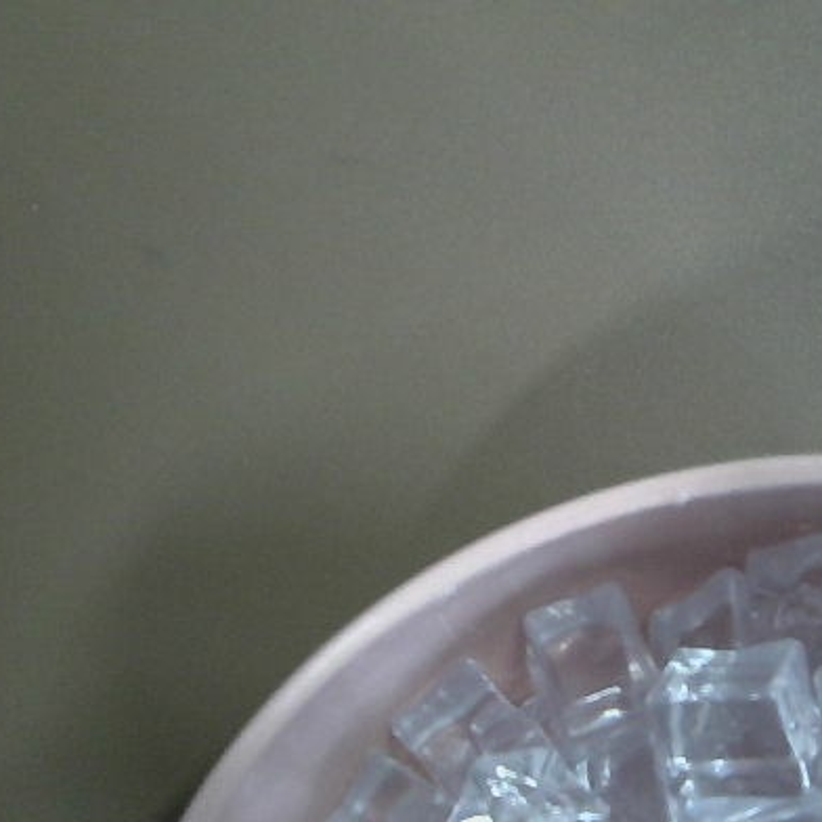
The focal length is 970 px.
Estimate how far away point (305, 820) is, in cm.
17.5
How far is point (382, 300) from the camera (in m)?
0.218
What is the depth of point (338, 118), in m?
0.216
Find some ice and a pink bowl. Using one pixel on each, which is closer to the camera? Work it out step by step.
Ice: at (762, 779), depth ~ 16.3 cm
Pink bowl: at (468, 577), depth ~ 12.3 cm
Depths: 12.3 < 16.3
Closer to the camera: pink bowl
